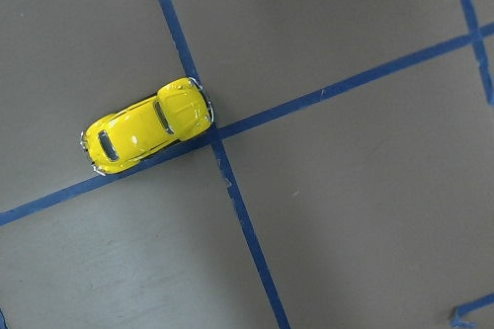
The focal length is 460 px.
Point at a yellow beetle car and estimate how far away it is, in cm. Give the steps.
Position in the image: (174, 115)
Opposite edges: (88, 156), (208, 96)
Apparent size = sqrt((208 - 88)**2 + (156 - 96)**2) = 134 px
Actual size ~ 10.4 cm
Distance = focal length * actual size / apparent size = 460 * 10.4 / 134 = 35.7 cm
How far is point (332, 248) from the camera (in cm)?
40.2
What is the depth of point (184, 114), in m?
0.338
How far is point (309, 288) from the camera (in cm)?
40.8
